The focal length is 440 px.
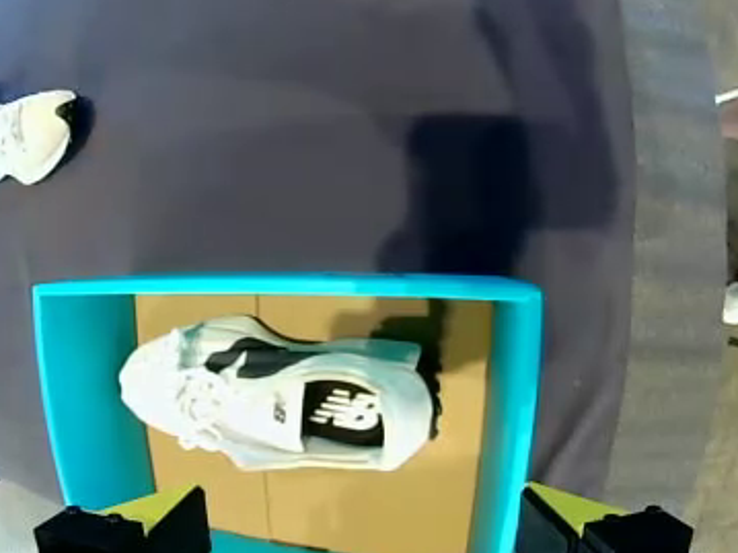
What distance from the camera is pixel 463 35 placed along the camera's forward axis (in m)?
0.357

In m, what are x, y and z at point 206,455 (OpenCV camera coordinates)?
(-0.170, 0.183, 0.403)

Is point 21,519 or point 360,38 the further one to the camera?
point 21,519

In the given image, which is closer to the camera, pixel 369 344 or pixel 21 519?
pixel 369 344

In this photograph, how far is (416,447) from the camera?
0.265 metres

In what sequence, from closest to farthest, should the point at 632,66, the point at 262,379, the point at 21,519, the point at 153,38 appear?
the point at 262,379 → the point at 632,66 → the point at 153,38 → the point at 21,519

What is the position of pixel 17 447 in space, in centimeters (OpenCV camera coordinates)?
(-54.5, 24.3, 46.7)

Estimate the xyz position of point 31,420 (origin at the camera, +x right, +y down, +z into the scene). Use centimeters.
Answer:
(-48.2, 18.8, 45.6)

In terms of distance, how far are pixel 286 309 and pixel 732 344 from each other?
1.311m

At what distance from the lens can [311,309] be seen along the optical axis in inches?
14.95

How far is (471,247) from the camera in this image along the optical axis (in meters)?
0.362

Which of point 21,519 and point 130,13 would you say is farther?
point 21,519

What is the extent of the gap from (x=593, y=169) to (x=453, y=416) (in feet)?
0.834

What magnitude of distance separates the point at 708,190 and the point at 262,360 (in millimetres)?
439

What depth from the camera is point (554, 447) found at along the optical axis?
1.154 feet

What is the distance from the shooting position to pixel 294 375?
0.968ft

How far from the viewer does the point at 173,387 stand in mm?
319

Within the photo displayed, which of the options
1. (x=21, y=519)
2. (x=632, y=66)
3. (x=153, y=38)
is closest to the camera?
(x=632, y=66)

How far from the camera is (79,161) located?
426mm

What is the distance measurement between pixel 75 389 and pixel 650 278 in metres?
0.529

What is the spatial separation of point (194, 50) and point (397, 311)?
0.350m

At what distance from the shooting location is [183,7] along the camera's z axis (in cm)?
40.0

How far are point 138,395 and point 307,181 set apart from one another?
24.5 centimetres
